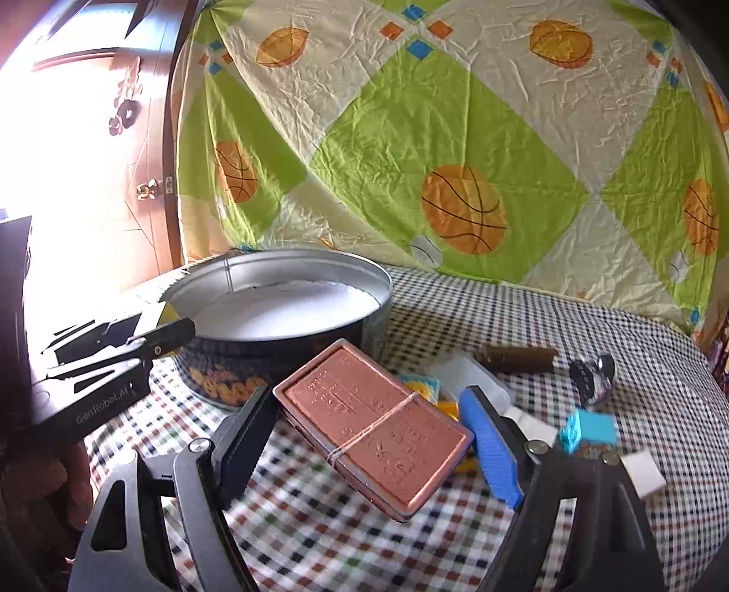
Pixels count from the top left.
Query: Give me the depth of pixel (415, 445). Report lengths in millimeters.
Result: Roughly 87 mm
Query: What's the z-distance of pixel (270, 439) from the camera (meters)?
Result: Roughly 0.180 m
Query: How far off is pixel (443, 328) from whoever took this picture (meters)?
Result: Roughly 0.341 m
